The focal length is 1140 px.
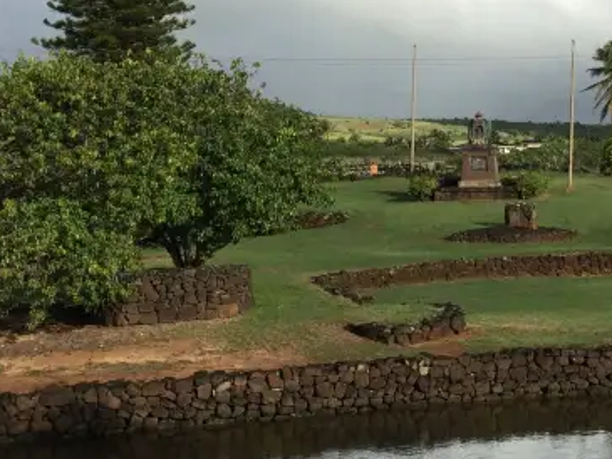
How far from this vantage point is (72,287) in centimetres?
1798

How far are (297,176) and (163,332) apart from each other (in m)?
4.53

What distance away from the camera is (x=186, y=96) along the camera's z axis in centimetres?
2134

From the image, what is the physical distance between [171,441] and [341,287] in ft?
32.3

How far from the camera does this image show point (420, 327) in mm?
17998

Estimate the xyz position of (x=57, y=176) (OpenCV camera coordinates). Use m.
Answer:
(-3.82, -0.85, 18.50)

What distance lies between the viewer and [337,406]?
15586mm

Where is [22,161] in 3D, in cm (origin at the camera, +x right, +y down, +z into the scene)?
(-434, -108, 1844)

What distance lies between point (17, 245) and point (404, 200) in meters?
26.5

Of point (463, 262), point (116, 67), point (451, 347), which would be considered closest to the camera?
point (451, 347)

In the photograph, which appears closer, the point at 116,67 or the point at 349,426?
the point at 349,426

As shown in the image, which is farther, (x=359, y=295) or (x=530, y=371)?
(x=359, y=295)

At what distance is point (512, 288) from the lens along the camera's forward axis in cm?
2479

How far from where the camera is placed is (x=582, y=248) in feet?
102

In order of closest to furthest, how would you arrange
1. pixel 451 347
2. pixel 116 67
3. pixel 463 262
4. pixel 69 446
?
pixel 69 446, pixel 451 347, pixel 116 67, pixel 463 262

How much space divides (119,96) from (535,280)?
11.4 m

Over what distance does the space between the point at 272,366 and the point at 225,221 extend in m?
5.20

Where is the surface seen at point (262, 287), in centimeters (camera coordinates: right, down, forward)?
(-83, 112, 2300)

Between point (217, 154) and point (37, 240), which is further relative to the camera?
point (217, 154)

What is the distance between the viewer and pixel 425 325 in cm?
1808

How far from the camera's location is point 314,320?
63.5 ft

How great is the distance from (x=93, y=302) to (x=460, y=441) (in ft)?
23.2

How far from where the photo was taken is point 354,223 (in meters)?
38.2
